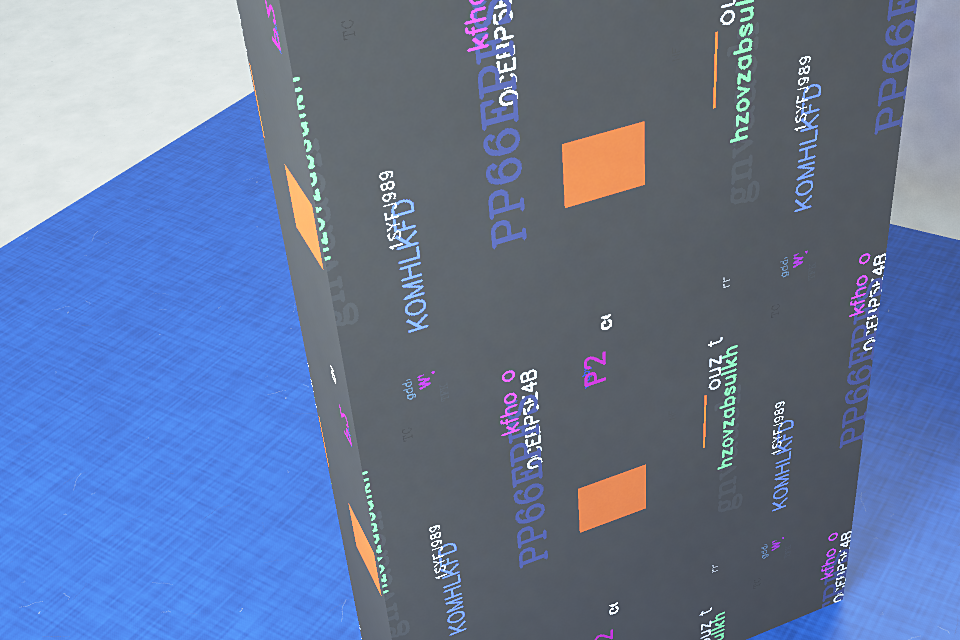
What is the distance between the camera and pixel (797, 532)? 18.9 inches from the camera.
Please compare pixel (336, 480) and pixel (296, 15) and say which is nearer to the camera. pixel (296, 15)
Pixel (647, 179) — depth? Its depth is about 14.4 inches.
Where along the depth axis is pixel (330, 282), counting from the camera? 13.4 inches, roughly.
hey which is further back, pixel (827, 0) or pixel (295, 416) Pixel (295, 416) sits farther back.
